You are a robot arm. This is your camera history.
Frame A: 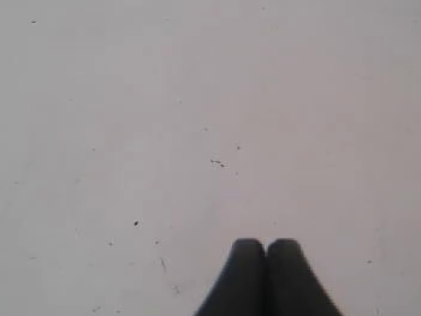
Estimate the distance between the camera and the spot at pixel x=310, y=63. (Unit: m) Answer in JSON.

{"value_m": 0.387}

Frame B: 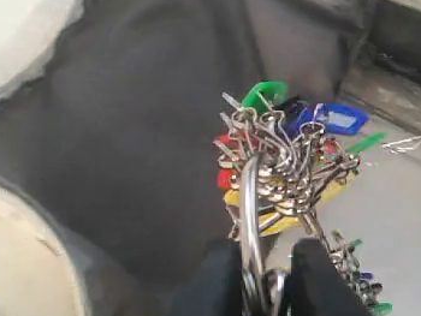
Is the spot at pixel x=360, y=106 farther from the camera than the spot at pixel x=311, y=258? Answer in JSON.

{"value": true}

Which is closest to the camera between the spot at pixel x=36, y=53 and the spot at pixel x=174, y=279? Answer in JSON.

{"value": "spot at pixel x=174, y=279"}

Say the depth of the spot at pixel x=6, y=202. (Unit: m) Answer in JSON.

{"value_m": 0.271}

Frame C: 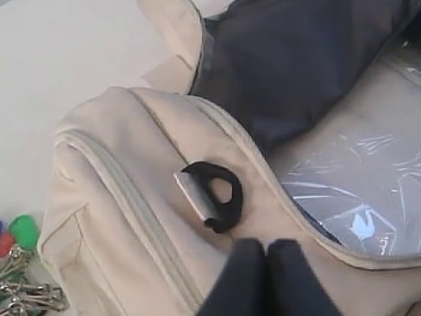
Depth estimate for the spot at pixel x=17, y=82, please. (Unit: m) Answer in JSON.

{"value_m": 0.690}

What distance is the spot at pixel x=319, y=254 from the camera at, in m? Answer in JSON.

{"value_m": 0.322}

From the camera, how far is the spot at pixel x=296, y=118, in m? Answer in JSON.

{"value_m": 0.514}

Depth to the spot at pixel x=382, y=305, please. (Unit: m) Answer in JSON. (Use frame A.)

{"value_m": 0.259}

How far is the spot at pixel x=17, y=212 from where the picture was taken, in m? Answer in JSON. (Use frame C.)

{"value_m": 0.580}

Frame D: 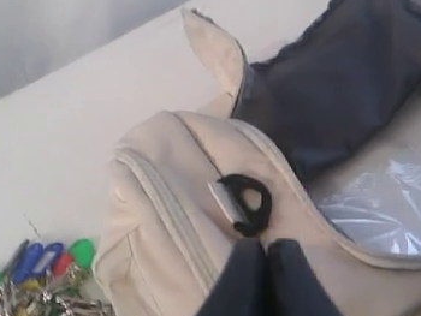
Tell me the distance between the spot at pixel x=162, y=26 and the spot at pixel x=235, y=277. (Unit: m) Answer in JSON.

{"value_m": 0.810}

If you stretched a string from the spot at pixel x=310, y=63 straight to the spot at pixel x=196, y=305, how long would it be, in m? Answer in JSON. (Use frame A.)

{"value_m": 0.190}

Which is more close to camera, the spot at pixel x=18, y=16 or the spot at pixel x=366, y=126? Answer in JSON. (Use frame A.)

{"value": "spot at pixel x=366, y=126"}

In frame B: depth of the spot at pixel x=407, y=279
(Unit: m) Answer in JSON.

{"value_m": 0.363}

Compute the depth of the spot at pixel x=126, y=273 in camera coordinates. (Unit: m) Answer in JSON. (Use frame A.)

{"value_m": 0.284}

